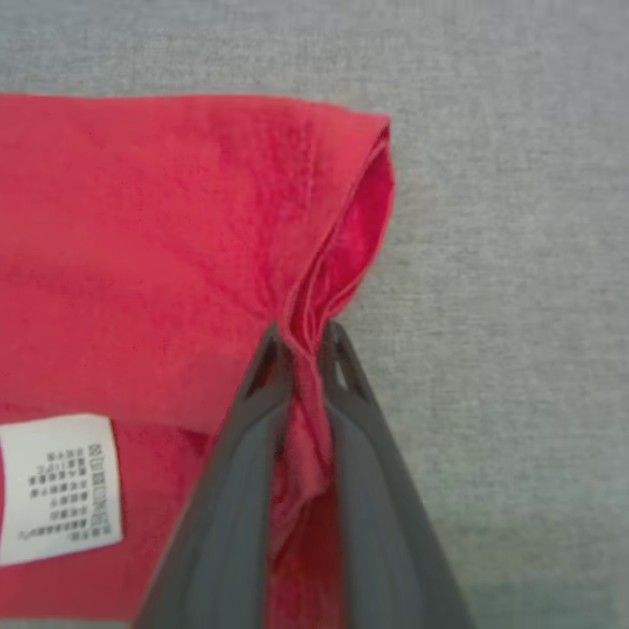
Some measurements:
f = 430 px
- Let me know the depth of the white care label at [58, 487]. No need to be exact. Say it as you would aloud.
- ten centimetres
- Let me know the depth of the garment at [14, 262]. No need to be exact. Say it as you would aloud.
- eleven centimetres
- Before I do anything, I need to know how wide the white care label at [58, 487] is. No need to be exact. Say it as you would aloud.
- three centimetres
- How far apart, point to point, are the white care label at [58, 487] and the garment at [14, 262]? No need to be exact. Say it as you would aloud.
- six centimetres
